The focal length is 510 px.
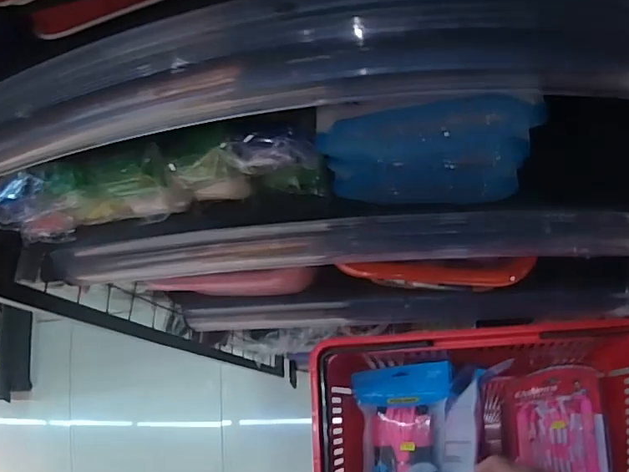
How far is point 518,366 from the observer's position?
2.699 feet

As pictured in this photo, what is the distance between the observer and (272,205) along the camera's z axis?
1.371 ft

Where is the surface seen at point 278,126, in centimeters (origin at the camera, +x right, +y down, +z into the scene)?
(-2.4, -7.5, 34.7)

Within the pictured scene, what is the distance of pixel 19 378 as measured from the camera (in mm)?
1532

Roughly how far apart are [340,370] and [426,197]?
0.42 meters

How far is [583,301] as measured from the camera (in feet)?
2.42

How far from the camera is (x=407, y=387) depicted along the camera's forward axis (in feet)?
2.42

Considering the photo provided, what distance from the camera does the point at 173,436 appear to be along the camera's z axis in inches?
54.68

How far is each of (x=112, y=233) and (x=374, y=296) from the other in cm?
40.7

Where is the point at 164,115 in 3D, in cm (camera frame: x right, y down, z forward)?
(-7.0, -5.9, 23.3)

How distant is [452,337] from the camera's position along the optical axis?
64.6cm

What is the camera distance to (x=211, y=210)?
1.441 feet

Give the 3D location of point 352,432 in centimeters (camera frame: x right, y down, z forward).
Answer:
(5.7, 28.7, 71.3)

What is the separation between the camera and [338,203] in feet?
1.33
